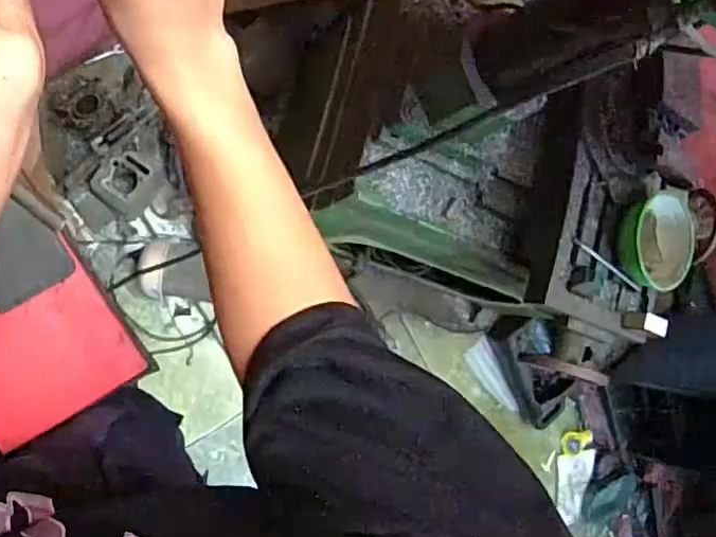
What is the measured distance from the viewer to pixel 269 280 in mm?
384

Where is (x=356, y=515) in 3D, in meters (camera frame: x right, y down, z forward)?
(0.007, 0.122, 0.313)

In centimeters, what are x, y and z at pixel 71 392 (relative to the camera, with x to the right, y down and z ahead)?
(-27.5, 12.9, 59.8)

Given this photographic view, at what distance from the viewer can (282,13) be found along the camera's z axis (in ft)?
4.39

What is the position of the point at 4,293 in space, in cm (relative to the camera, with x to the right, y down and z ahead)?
(-31.7, 2.9, 53.3)

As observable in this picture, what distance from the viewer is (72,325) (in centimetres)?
59.0

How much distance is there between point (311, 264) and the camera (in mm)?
395

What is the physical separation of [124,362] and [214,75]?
36.8 cm

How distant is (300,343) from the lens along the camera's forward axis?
1.253ft

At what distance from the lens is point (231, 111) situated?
0.35 metres

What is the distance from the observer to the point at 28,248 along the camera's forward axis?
0.54m

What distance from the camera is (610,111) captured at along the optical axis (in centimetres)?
89.9

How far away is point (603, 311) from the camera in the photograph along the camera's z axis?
0.97 metres
